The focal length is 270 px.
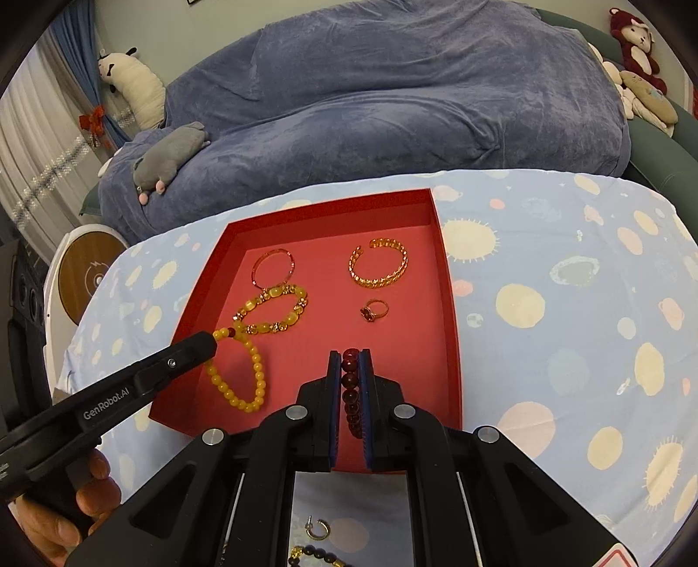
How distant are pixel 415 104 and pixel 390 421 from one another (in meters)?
0.858

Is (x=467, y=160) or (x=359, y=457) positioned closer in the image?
(x=359, y=457)

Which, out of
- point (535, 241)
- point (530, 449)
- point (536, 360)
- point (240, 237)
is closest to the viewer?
point (530, 449)

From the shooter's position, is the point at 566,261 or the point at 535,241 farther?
the point at 535,241

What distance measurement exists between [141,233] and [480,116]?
1.378 m

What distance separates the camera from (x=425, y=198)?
9.93 inches

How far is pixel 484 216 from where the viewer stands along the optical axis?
0.271m

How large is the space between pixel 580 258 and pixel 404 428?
271 mm

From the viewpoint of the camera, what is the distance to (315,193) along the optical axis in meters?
0.379

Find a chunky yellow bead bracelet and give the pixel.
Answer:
[273, 312]

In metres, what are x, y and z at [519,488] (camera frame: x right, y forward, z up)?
(0.045, 0.047, -0.052)

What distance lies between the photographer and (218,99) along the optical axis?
39.38 inches

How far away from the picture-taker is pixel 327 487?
0.156 meters

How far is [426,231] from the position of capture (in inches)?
10.81

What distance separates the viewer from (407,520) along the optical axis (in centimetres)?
12.9

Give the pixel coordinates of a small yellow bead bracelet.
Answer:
(244, 375)

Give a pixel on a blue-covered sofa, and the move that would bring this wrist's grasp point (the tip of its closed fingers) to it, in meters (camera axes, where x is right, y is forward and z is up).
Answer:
(393, 100), offset (0.135, 0.564, 0.649)

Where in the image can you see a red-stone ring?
[374, 310]

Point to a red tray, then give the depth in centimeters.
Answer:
(449, 305), 17.3 centimeters

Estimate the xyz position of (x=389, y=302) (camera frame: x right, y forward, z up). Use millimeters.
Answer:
(34, 237, -8)

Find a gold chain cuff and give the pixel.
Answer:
(378, 268)

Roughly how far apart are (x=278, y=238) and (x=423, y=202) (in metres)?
0.174

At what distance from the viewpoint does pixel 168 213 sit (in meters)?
0.867
